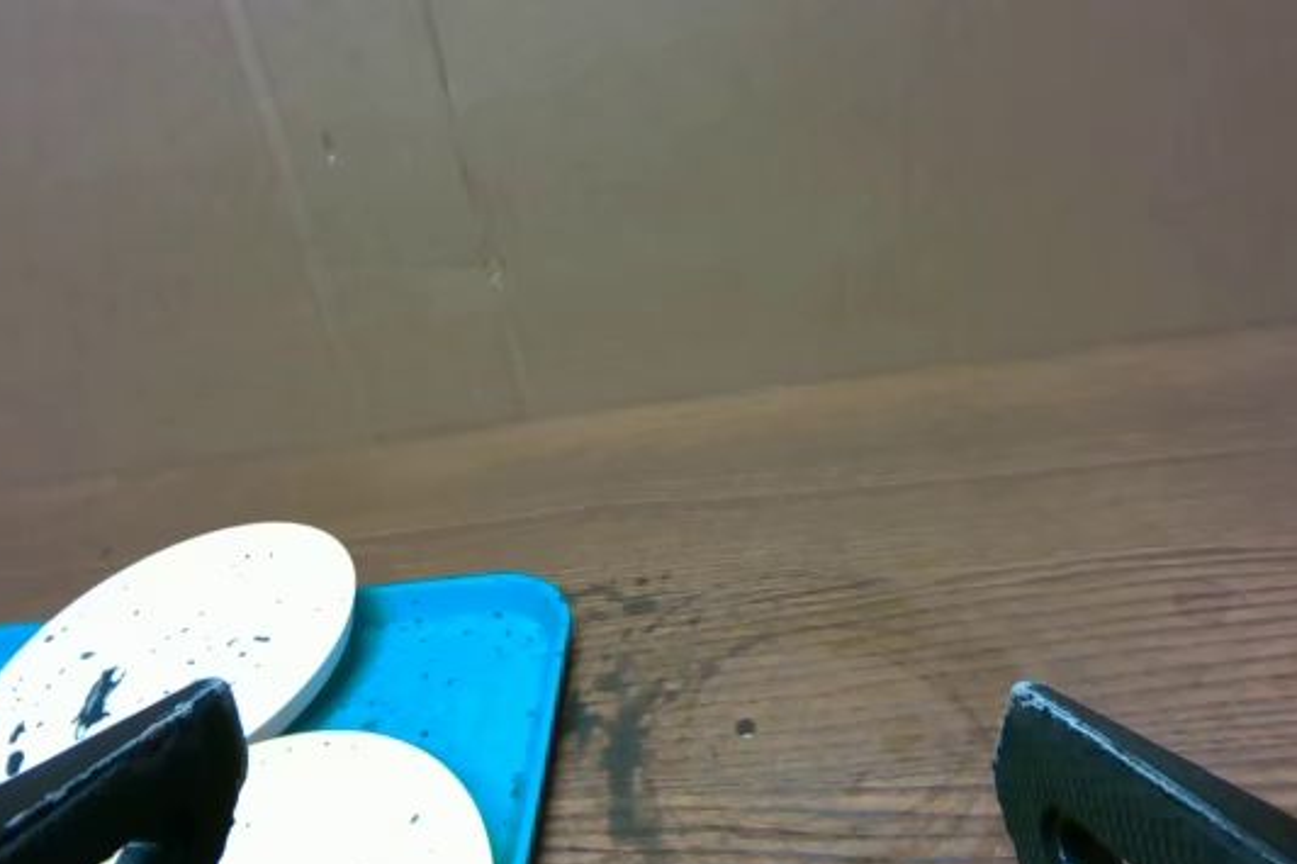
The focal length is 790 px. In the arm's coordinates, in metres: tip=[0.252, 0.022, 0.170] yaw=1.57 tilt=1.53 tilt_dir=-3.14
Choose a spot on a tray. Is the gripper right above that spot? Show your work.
Tray: pixel (446, 680)
Where the gripper would land: below the image
Offset right in the image ≈ -0.116 m
Offset up in the image ≈ 0.214 m
Image right, in the arm's axes = (cos(yaw), sin(yaw)) = (cos(1.57), sin(1.57)) = (0.001, 1.000)
Image up, in the arm's axes = (-sin(yaw), cos(yaw)) = (-1.000, 0.001)
Move = offset right × image right + offset up × image up = -0.116 × (0.001, 1.000) + 0.214 × (-1.000, 0.001) = (-0.214, -0.116) m
Target = tip + move = (0.252, 0.022) + (-0.214, -0.116) = (0.038, -0.094) m
Length of the move = √((-0.214)² + (-0.116)²) = 0.243 m
Lined up (within 0.02 m)? 0.243 ≥ 0.02, so no
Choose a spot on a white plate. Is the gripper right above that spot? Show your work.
White plate: pixel (229, 609)
Where the gripper would land: below the image
Offset right in the image ≈ -0.250 m
Offset up in the image ≈ 0.277 m
Image right, in the arm's axes = (cos(yaw), sin(yaw)) = (cos(1.57), sin(1.57)) = (0.001, 1.000)
Image up, in the arm's axes = (-sin(yaw), cos(yaw)) = (-1.000, 0.001)
Move = offset right × image right + offset up × image up = -0.250 × (0.001, 1.000) + 0.277 × (-1.000, 0.001) = (-0.277, -0.250) m
Target = tip + move = (0.252, 0.022) + (-0.277, -0.250) = (-0.025, -0.228) m
Length of the move = √((-0.277)² + (-0.250)²) = 0.373 m
Lined up (within 0.02 m)? 0.373 ≥ 0.02, so no
